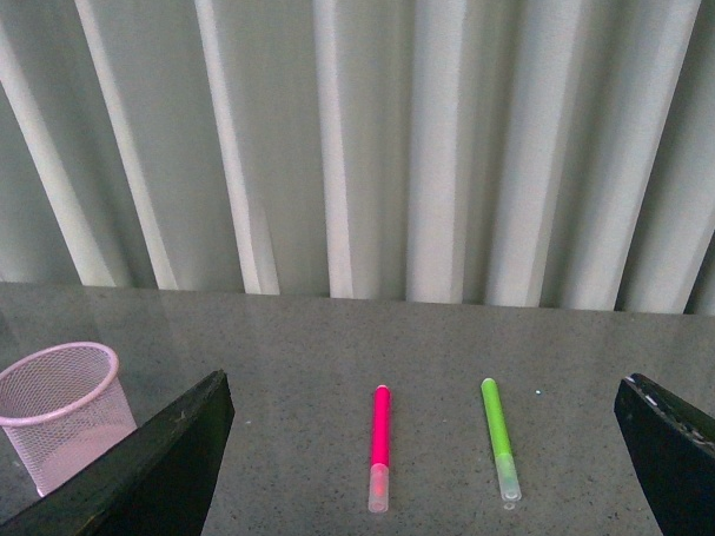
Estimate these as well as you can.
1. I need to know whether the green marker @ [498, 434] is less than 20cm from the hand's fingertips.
no
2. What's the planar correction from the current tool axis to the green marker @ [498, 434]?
10.2cm right / 26.4cm down
